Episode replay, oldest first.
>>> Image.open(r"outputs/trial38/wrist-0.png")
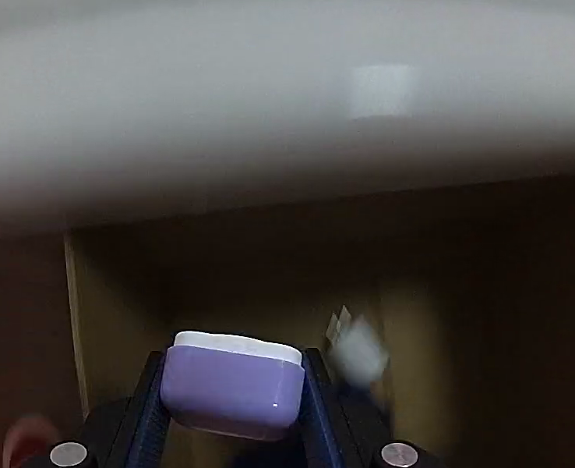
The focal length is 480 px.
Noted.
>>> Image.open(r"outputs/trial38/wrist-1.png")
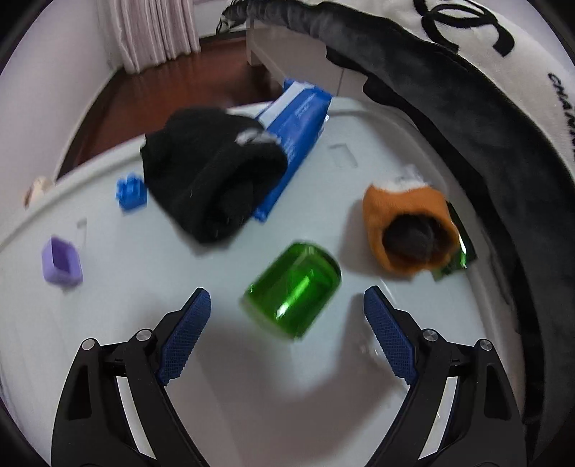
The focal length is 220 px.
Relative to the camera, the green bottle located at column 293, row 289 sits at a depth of 4.0 inches.
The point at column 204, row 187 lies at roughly 4.1 inches from the camera.
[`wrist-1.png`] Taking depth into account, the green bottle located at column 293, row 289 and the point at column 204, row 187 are 2.6 inches apart.
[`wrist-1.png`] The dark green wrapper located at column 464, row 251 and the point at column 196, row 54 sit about 68.4 inches from each other.
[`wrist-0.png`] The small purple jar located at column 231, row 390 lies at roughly 3.9 inches from the camera.
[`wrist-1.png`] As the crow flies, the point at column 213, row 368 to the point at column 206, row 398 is 0.8 inches.
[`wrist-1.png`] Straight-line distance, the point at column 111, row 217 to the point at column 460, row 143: 11.0 inches.
